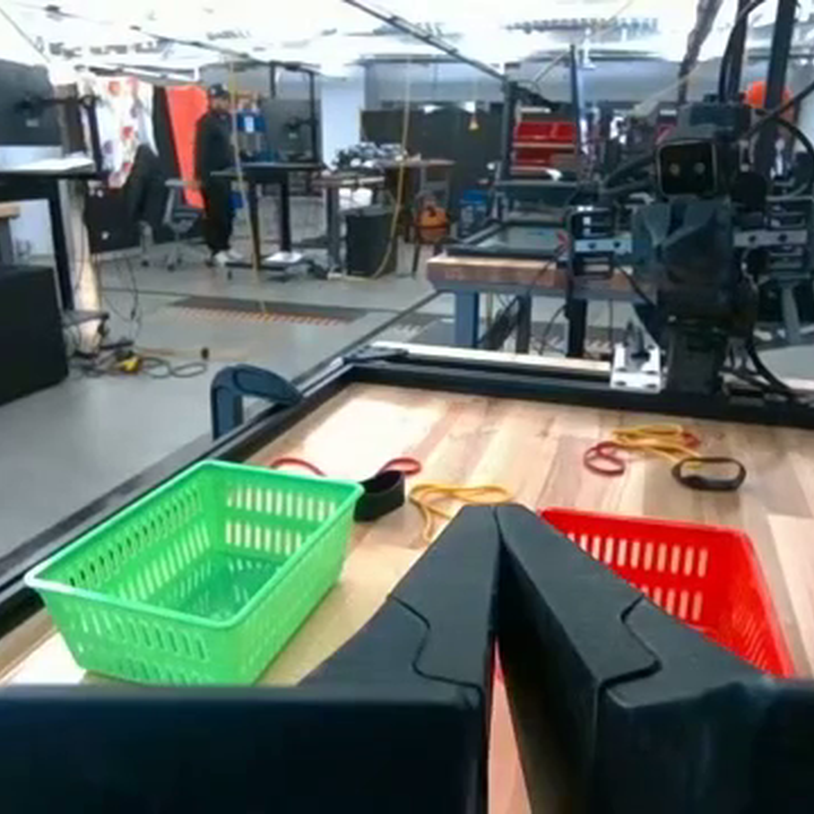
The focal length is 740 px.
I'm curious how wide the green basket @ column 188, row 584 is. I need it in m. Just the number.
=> 0.169
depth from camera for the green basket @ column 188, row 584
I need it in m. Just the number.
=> 0.432
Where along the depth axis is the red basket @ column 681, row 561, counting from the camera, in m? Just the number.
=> 0.397
